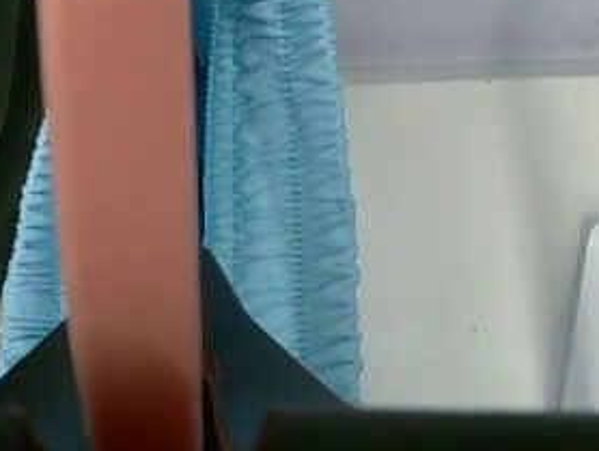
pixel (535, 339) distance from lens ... 631 millimetres.
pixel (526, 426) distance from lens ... 37 millimetres.
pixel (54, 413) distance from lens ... 76 millimetres.
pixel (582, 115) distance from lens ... 711 millimetres.
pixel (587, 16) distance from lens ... 691 millimetres.
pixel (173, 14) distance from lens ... 58 millimetres.
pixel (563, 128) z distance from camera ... 705 millimetres.
